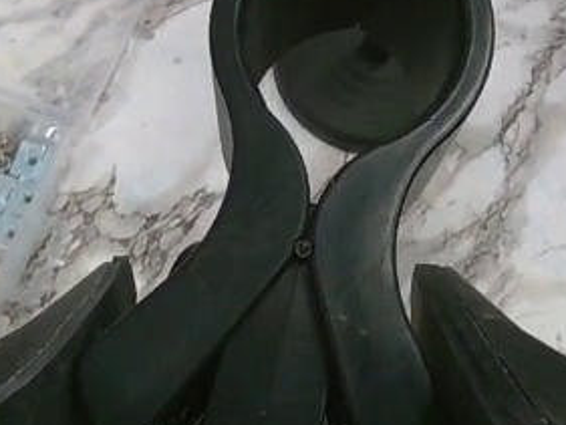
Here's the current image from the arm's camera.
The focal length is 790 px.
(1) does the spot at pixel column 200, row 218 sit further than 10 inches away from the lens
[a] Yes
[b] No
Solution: [a]
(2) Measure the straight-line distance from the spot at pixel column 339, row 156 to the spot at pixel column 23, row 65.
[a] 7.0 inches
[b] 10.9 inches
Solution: [a]
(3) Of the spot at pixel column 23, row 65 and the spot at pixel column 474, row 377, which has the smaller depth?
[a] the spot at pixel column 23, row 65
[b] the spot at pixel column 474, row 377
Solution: [b]
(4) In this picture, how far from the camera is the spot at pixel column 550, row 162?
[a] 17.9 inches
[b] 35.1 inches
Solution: [a]
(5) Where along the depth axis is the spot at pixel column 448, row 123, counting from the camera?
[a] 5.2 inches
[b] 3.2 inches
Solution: [a]
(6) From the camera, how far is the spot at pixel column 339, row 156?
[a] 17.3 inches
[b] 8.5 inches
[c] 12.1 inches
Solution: [a]
